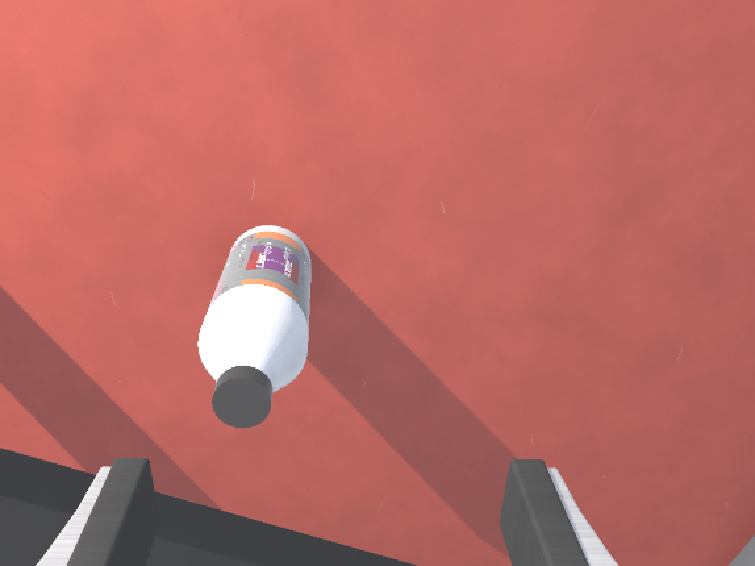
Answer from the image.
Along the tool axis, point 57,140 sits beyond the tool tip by 381 mm.
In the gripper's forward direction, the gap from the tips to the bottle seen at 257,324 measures 223 mm.
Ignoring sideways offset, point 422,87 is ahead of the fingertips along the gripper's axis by 387 mm.
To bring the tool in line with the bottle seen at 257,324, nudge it left.
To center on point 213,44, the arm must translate left.
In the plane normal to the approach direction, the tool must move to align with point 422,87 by 64 mm to the right and 14 mm up.
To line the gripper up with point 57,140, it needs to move 199 mm to the left.
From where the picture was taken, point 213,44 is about 438 mm away.
